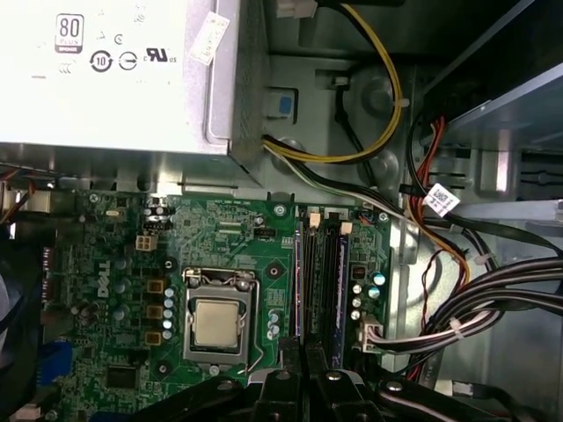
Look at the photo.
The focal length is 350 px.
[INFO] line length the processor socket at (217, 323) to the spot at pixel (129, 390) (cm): 8.2
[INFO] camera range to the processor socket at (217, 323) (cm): 24.0
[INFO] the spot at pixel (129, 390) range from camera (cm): 24.7
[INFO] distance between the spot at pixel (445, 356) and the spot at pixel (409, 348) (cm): 9.4
